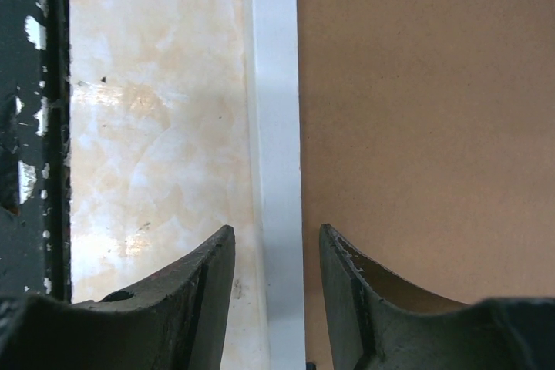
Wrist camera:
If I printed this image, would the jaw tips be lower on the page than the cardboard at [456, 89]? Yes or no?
Yes
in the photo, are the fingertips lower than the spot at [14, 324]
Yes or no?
No
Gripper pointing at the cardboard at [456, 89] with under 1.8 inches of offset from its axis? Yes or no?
No
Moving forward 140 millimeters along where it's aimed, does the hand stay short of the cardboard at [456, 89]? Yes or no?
No
